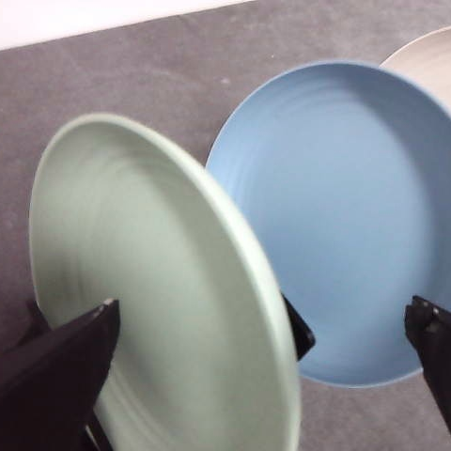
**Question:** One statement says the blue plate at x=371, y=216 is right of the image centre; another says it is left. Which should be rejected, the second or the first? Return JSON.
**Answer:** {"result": "the second"}

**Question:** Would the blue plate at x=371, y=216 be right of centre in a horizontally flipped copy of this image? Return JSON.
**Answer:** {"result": "no"}

